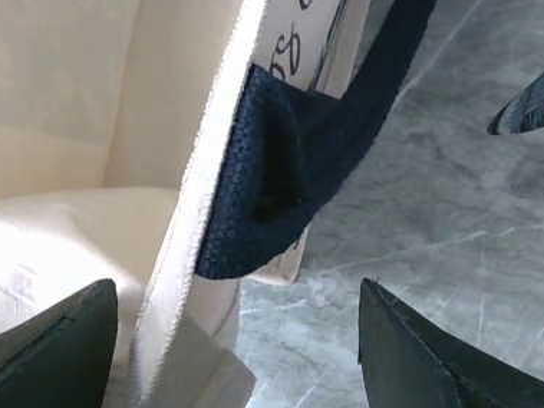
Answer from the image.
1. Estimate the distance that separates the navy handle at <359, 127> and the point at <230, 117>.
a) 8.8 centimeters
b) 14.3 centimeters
a
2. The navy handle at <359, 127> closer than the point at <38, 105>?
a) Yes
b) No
a
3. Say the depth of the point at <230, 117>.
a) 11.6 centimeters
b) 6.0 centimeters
a
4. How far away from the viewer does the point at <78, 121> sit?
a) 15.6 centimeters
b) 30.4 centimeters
b
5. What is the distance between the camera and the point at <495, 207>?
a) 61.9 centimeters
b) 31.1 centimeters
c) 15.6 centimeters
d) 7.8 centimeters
b
